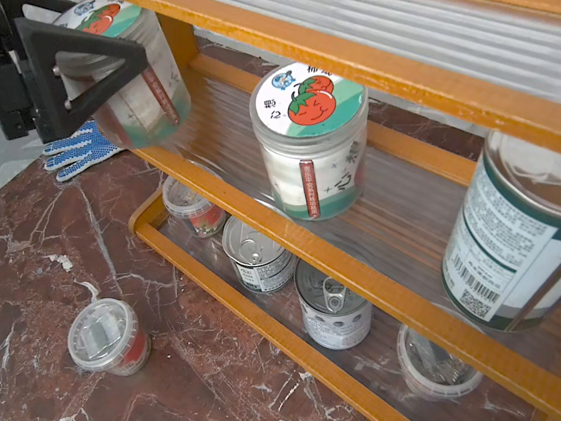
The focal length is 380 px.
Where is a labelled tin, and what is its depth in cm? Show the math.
Pixel: (264, 263)
Endpoints: (222, 239), (287, 281)
Apparent size = √((287 − 222)² + (281 − 239)²) = 77 px
Physical size ≈ 8.5 cm
Distance from the camera = focal length × physical size / apparent size = 380 × 8.5 / 77 = 41.9 cm
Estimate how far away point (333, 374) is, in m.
0.377
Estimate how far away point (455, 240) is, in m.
0.237
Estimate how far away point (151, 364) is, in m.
0.435
